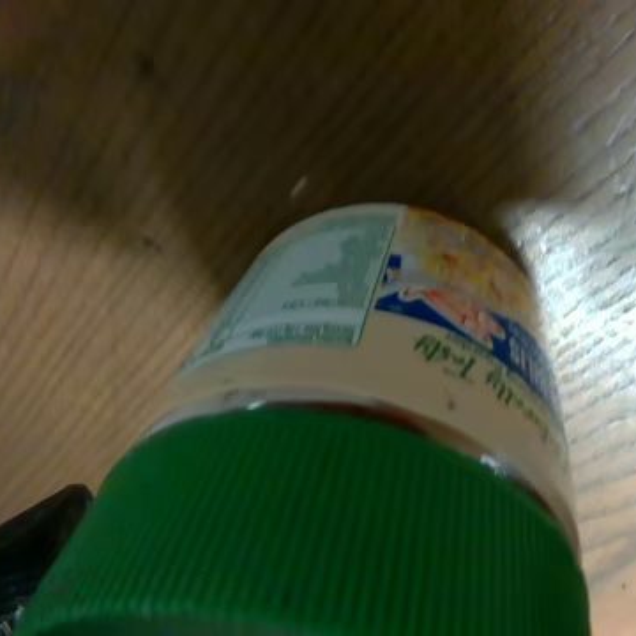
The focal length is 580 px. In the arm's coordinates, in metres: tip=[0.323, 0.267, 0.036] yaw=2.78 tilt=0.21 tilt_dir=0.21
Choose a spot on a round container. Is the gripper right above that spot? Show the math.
Round container: pixel (334, 500)
Going straight down, the gripper lands at: (411, 363)
Gap right in the image ~ 0.000 m
Gap up in the image ~ 0.033 m (measured in the arm's xy plane; from this camera angle, the point appears below the landing spot)
Image right, in the arm's axes = (cos(yaw), sin(yaw)) = (cos(2.78), sin(2.78)) = (-0.935, 0.354)
Image up, in the arm's axes = (-sin(yaw), cos(yaw)) = (-0.354, -0.935)
Move = gap right * image right + gap up * image up = 0.000 * (-0.935, 0.354) + 0.033 * (-0.354, -0.935) = (-0.012, -0.031) m
Target = tip + move = (0.323, 0.267) + (-0.012, -0.031) = (0.311, 0.236) m
Distance to move = sqrt((-0.012)**2 + (-0.031)**2) = 0.033 m
Lined up (within 0.02 m)? 0.033 >= 0.02, so no
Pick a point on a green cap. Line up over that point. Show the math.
Green cap: pixel (283, 520)
Going straight down, the gripper lands at: (411, 363)
Gap right in the image ~ -0.004 m
Gap up in the image ~ 0.033 m (measured in the arm's xy plane; from this camera angle, the point appears below the landing spot)
Image right, in the arm's axes = (cos(yaw), sin(yaw)) = (cos(2.78), sin(2.78)) = (-0.935, 0.354)
Image up, in the arm's axes = (-sin(yaw), cos(yaw)) = (-0.354, -0.935)
Move = gap right * image right + gap up * image up = -0.004 * (-0.935, 0.354) + 0.033 * (-0.354, -0.935) = (-0.008, -0.032) m
Target = tip + move = (0.323, 0.267) + (-0.008, -0.032) = (0.315, 0.235) m
Distance to move = sqrt((-0.008)**2 + (-0.032)**2) = 0.033 m
Already lined up (within 0.02 m)? 0.033 >= 0.02, so no
